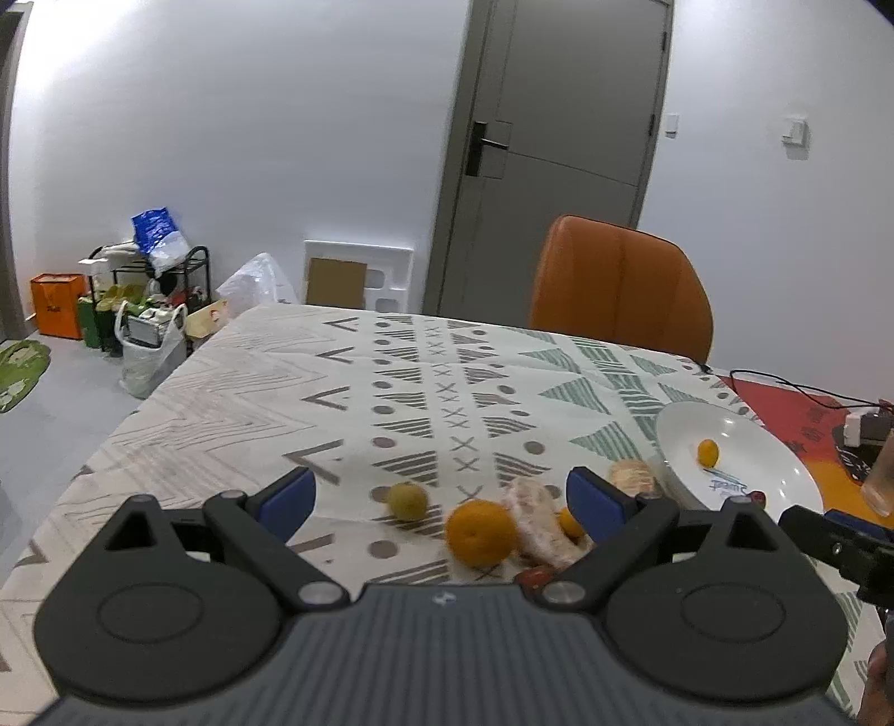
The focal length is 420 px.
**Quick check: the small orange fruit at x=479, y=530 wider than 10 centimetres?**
no

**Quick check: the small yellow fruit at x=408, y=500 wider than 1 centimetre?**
yes

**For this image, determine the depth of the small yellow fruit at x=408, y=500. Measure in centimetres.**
25.6

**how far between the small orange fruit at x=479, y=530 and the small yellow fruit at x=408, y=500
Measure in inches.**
2.1

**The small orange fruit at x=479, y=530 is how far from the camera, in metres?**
0.227

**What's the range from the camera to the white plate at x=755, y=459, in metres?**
0.349

